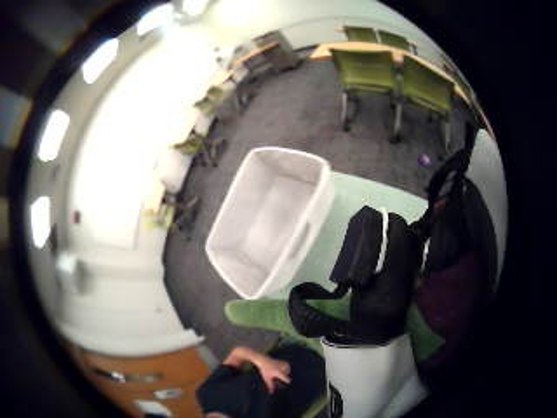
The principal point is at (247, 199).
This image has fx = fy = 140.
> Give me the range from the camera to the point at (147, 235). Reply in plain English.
Approximately 242 centimetres.
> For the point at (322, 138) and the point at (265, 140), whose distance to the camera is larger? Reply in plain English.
I'd go with the point at (265, 140).
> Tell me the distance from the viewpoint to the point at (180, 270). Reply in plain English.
I'd estimate 204 centimetres.
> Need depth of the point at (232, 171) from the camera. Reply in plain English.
Depth: 182 centimetres.
